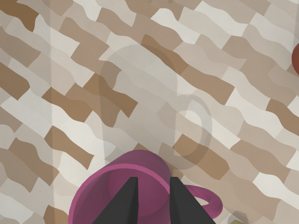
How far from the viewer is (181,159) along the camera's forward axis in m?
0.214

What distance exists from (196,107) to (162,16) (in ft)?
0.382

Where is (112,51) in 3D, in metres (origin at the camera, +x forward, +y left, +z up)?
(0.230, 0.044, 0.072)

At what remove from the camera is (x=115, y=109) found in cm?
22.3

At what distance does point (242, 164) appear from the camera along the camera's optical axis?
0.210m

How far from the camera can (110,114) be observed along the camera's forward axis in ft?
0.731

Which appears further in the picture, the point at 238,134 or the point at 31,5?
the point at 31,5

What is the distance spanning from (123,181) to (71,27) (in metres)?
0.193

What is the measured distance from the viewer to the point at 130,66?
0.227 meters

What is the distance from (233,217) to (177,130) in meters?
0.110

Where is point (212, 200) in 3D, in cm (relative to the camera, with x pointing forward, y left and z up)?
(15.0, -4.9, -6.9)

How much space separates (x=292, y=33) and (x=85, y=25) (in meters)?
0.245

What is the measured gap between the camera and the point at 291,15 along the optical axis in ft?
0.729

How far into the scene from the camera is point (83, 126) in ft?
0.733

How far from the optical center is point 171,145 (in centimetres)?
21.6

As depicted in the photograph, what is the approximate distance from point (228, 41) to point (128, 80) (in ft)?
0.409

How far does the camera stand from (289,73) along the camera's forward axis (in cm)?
21.6

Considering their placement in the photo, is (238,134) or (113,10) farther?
(113,10)

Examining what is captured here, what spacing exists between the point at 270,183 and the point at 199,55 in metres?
0.162

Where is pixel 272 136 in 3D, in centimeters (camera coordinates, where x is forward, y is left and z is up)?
(21.1, -13.6, -2.7)
